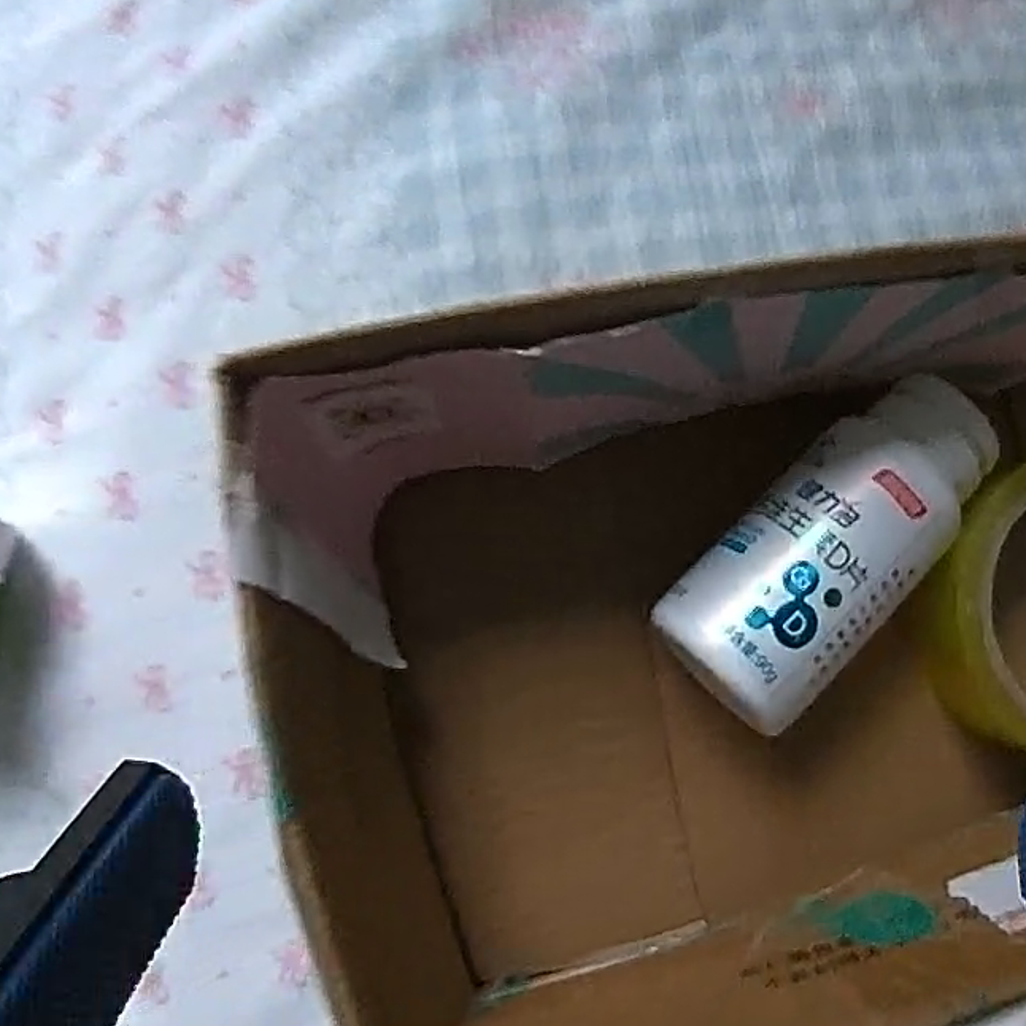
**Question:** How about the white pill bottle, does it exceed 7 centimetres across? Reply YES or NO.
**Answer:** NO.

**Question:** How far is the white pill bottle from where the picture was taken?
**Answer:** 24.9 centimetres.

